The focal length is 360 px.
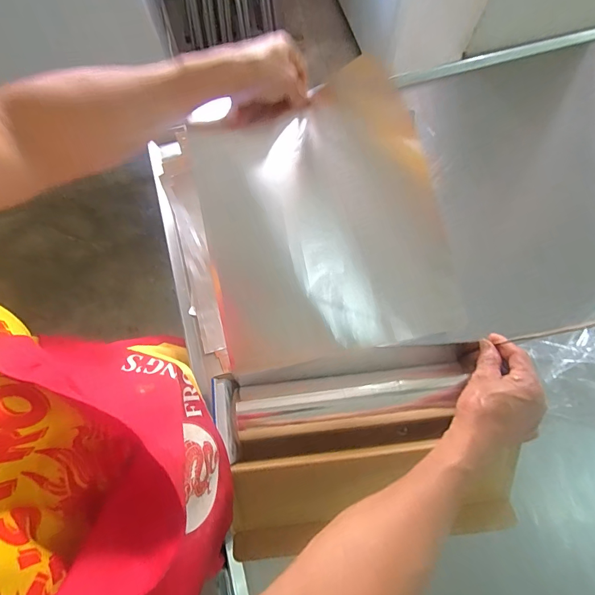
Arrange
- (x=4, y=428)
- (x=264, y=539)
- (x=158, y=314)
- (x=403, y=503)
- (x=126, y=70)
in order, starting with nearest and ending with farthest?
(x=4, y=428) < (x=403, y=503) < (x=126, y=70) < (x=264, y=539) < (x=158, y=314)

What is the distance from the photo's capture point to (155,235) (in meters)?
1.416

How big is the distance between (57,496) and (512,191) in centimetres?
72.9

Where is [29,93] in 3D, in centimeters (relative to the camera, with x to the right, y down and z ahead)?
(-22.7, -17.3, 30.6)

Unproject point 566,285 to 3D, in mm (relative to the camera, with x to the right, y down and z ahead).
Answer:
(425, -18, 571)

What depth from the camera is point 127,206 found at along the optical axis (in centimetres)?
145.2

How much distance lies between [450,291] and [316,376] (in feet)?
0.663

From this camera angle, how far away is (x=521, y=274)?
0.593 metres

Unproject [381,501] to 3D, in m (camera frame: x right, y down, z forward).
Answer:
(0.076, 0.185, 0.327)

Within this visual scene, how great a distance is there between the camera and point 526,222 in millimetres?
615

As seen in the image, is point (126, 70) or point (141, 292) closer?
point (126, 70)

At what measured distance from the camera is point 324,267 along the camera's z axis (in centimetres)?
44.8

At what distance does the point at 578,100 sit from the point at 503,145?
0.183 metres

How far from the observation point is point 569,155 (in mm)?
631

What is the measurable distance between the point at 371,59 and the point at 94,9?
1.186 meters

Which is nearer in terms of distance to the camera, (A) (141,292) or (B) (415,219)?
(B) (415,219)

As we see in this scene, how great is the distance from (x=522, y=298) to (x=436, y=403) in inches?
10.18

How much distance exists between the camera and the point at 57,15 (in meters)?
1.109

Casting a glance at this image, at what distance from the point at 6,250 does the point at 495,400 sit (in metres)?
1.715

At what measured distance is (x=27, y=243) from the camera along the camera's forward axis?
1.417 meters

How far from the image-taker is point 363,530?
30.1 centimetres

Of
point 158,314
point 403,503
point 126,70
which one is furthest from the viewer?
point 158,314
